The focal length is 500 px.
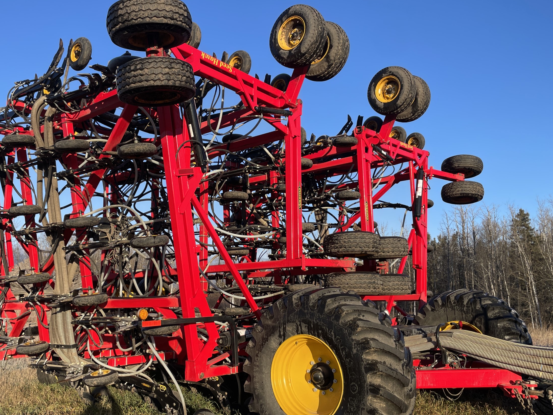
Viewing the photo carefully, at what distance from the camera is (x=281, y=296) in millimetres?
6814

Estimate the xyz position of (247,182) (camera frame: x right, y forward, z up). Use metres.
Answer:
(-0.52, 8.86, 0.43)

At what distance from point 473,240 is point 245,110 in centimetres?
3504

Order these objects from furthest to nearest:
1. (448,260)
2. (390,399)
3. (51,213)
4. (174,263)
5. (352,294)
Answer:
(448,260), (174,263), (51,213), (352,294), (390,399)

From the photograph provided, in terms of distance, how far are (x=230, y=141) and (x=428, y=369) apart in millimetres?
4434

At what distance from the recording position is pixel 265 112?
6407 millimetres

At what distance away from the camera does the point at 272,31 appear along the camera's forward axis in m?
6.91

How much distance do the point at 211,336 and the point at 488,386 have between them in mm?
2778

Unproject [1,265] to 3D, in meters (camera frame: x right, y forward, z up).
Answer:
(-3.91, 6.90, -0.83)

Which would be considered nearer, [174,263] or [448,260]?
[174,263]

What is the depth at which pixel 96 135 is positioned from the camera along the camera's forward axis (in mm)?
6699

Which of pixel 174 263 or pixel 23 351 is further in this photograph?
pixel 174 263

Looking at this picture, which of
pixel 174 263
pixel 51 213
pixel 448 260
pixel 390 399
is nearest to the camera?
pixel 390 399

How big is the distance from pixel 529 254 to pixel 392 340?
36.5 meters

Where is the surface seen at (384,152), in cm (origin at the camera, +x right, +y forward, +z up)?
(195, 930, 98)

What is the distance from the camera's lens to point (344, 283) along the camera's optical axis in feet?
20.6

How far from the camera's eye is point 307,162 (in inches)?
325

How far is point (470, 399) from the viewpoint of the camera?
20.2 ft

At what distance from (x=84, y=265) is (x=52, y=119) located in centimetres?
195

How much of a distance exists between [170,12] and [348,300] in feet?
10.4

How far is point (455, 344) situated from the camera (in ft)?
17.0

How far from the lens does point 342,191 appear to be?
9103 millimetres

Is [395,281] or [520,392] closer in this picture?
[520,392]
